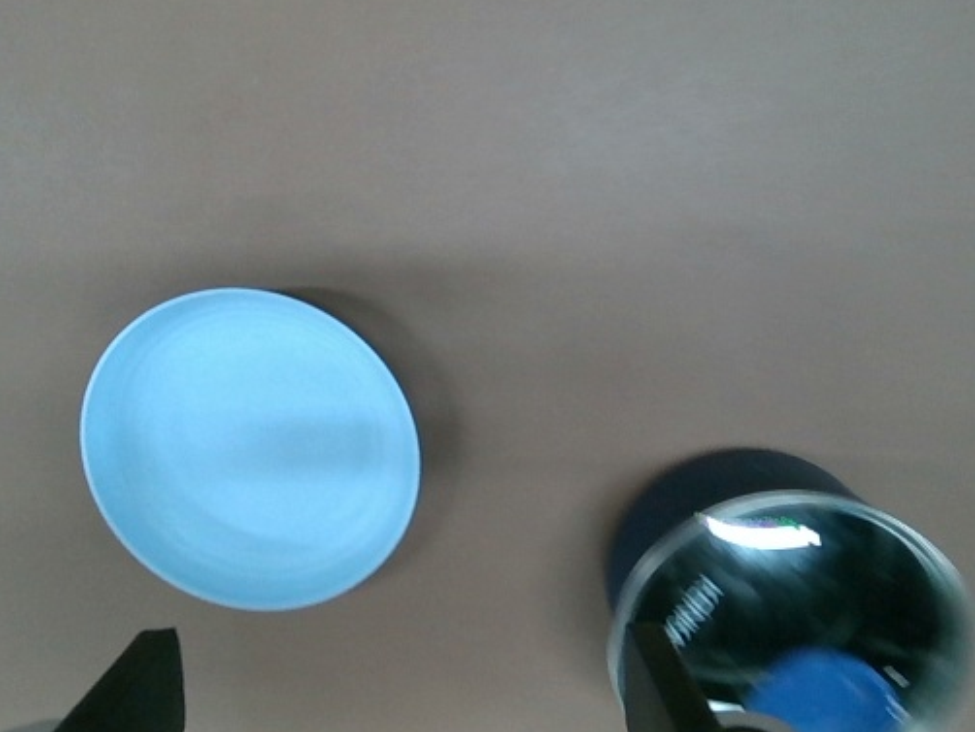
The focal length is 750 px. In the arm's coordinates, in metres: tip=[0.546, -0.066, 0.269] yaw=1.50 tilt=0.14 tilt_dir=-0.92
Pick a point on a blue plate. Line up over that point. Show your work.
Blue plate: pixel (251, 439)
Where the gripper would land: (480, 372)
Error right in the picture ~ -0.135 m
Error up in the picture ~ -0.043 m
Picture right, in the arm's axes = (cos(yaw), sin(yaw)) = (cos(1.50), sin(1.50)) = (0.071, 0.997)
Picture up, in the arm's axes = (-sin(yaw), cos(yaw)) = (-0.997, 0.071)
Move = error right * picture right + error up * picture up = -0.135 * (0.071, 0.997) + (-0.043) * (-0.997, 0.071) = (0.033, -0.138) m
Goal = tip + move = (0.546, -0.066) + (0.033, -0.138) = (0.579, -0.204) m
Length of the move = sqrt(0.033**2 + (-0.138)**2) = 0.142 m
Lined up before the move (within 0.02 m)? 0.142 >= 0.02, so no
